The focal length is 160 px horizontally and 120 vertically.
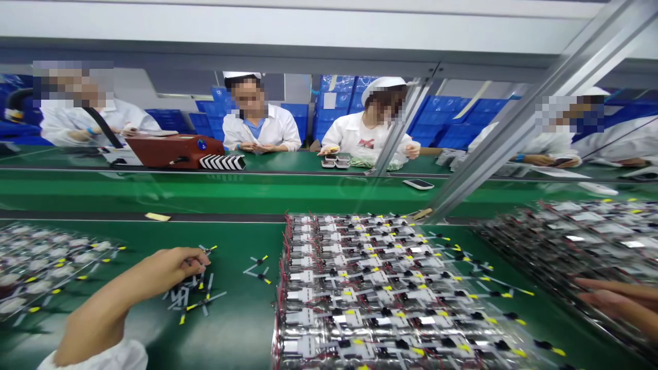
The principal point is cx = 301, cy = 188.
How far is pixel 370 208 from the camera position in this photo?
95.1 cm

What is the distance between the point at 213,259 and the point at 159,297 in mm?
99

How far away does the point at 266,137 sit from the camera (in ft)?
3.514

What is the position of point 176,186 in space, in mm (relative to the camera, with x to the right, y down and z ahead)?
(-710, -12, 920)

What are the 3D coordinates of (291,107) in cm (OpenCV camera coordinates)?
(-20.1, -203.1, 308.2)

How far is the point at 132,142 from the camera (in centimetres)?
65.1

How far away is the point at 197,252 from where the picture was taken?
0.289 metres

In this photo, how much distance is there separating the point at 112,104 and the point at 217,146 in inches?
23.72

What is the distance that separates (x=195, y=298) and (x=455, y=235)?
651 millimetres

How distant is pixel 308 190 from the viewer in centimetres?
130.5

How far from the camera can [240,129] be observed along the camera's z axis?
108.0 centimetres

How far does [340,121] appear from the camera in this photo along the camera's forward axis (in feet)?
3.238

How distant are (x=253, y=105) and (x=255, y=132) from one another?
269 mm

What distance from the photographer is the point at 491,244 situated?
1.289 ft

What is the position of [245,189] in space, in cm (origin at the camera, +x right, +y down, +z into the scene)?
(-41.1, 2.1, 117.5)

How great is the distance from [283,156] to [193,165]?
674 mm

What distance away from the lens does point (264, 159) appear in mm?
1041

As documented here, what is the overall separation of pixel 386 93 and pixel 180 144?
0.922 m
